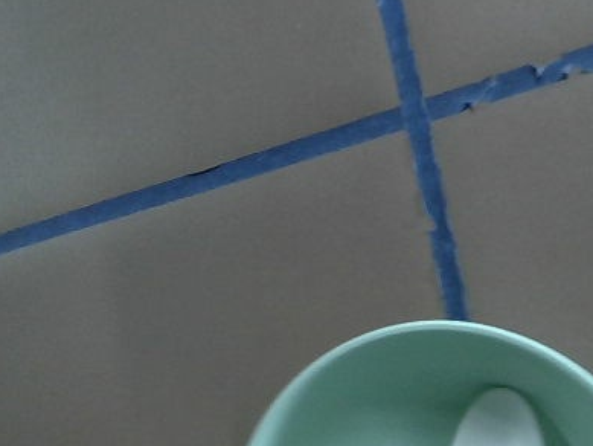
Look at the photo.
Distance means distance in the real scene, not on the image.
Find the distance between pixel x=430, y=66 and pixel x=287, y=405. Tell me briefly.
My estimate is 14.4 centimeters.
Which sits closer to the camera, pixel x=430, y=66 or pixel x=3, y=379, in this frame? Tell me briefly.
Pretty sure it's pixel x=430, y=66.
Now determine: pixel x=287, y=405 or pixel x=5, y=190, which is farther from the camera? Tell me briefly.
I think pixel x=5, y=190.
Pixel x=456, y=336 or pixel x=32, y=12: which one is nearer the camera? Tell me briefly.
Pixel x=456, y=336, I think.
Find the distance between pixel x=429, y=402 and the camera. Tell me briefly.
Roughly 24.2 centimeters.
Pixel x=3, y=379 from pixel x=429, y=402, distance? Tell me briefly.
Just about 20.9 centimeters.
How far is pixel x=32, y=12 from pixel x=456, y=336? Tell me briefly.
That's roughly 27.6 centimeters.
